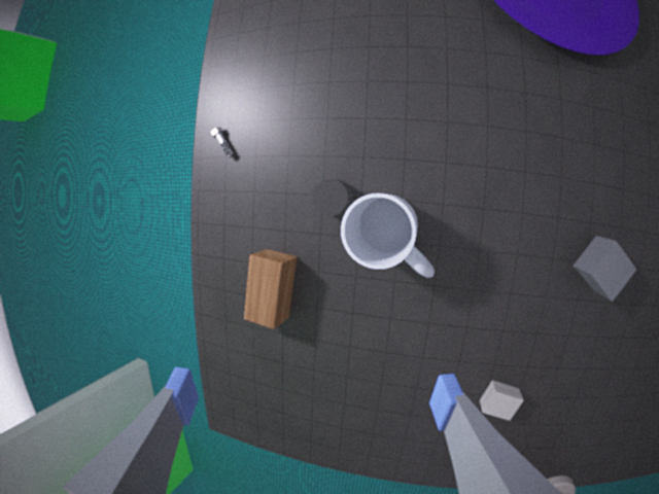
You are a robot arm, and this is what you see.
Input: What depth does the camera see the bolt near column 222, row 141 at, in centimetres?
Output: approximately 40.8 centimetres
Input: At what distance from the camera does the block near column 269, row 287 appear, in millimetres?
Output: approximately 379 millimetres
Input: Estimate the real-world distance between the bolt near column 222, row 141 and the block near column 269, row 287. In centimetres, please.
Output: approximately 20.9 centimetres
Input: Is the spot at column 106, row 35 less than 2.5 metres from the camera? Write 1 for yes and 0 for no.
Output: 1
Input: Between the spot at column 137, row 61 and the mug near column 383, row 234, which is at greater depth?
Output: the spot at column 137, row 61
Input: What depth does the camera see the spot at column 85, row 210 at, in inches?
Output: approximately 61.1 inches
